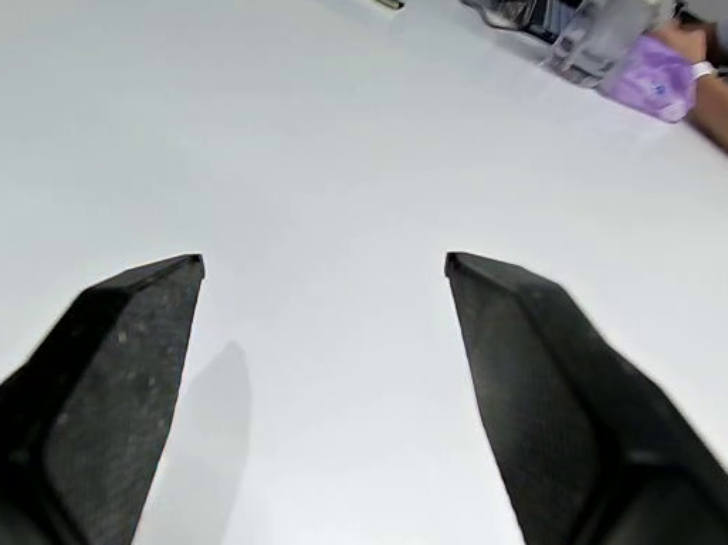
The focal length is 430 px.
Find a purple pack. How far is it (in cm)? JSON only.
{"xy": [653, 74], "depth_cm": 58.4}
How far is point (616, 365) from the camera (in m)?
0.059
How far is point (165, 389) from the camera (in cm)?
8.2
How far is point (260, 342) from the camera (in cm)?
17.1
